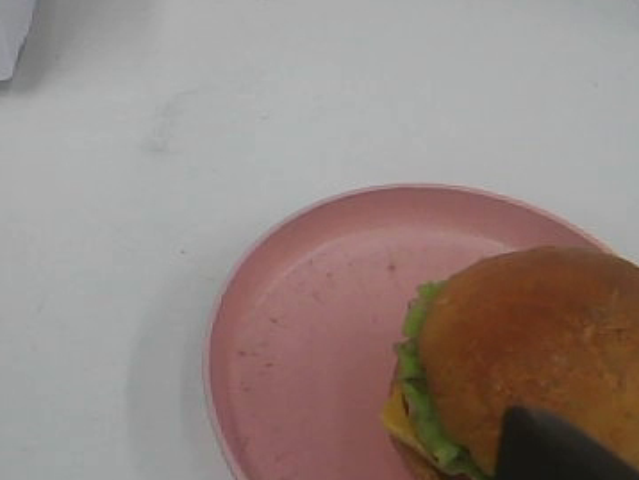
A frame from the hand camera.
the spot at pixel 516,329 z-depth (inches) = 13
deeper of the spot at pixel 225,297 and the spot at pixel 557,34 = spot at pixel 557,34
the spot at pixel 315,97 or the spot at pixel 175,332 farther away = spot at pixel 315,97
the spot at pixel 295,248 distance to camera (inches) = 17
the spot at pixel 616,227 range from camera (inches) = 19
